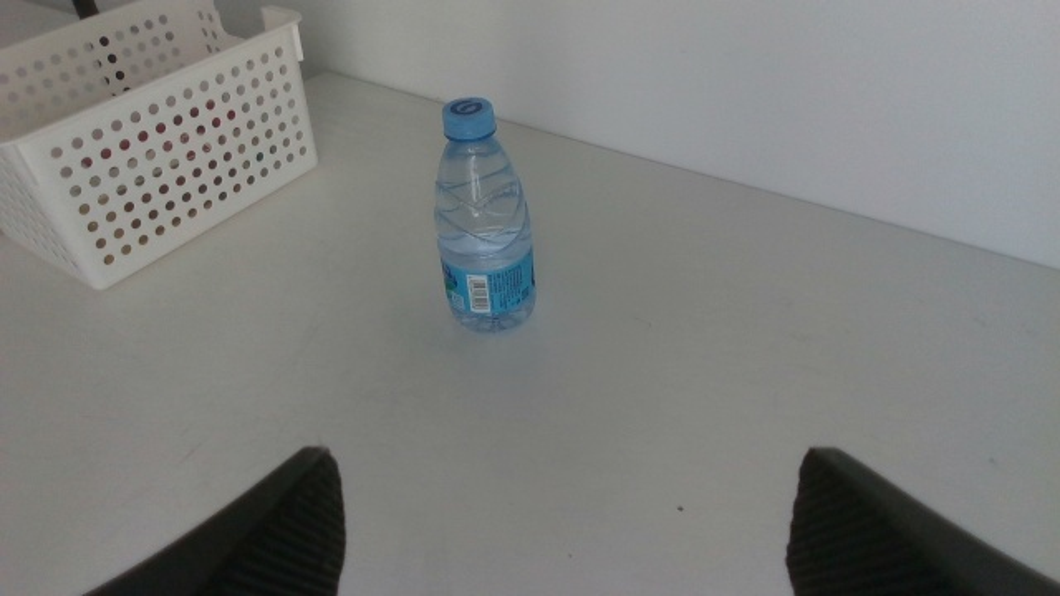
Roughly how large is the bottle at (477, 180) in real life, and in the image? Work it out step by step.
True size ~ 16.3 cm
Opposite edges: (469, 98), (494, 330)
Apparent size = sqrt((494 - 469)**2 + (330 - 98)**2) = 233 px
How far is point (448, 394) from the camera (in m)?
0.505
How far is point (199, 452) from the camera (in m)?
0.476
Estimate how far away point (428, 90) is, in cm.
85.3
